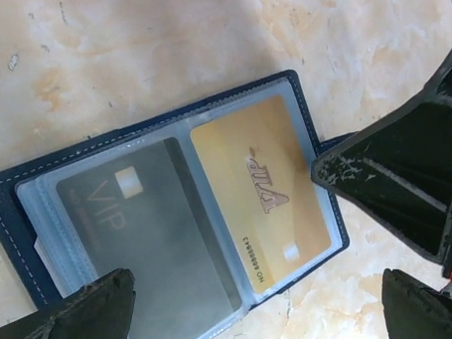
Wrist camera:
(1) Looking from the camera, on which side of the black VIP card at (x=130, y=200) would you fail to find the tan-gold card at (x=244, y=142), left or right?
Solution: Left
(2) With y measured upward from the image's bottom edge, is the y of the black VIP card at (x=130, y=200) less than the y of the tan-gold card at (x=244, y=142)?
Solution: Yes
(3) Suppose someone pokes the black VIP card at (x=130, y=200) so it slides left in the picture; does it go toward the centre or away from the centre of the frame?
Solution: Away from the centre
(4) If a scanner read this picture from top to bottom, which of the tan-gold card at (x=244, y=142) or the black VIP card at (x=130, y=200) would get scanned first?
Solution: The tan-gold card
